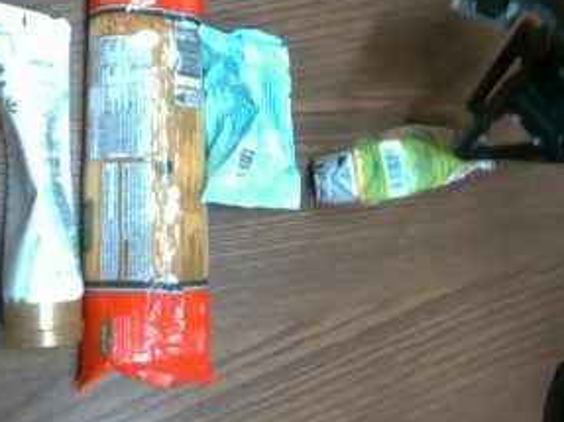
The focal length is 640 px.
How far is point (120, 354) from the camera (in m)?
0.394
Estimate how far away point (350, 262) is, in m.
0.487
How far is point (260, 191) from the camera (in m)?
0.448
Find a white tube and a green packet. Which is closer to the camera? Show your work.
White tube: at (26, 40), depth ≈ 39.9 cm
Green packet: at (401, 161), depth ≈ 44.3 cm
Comparison: 39.9 < 44.3
Closer to the camera: white tube
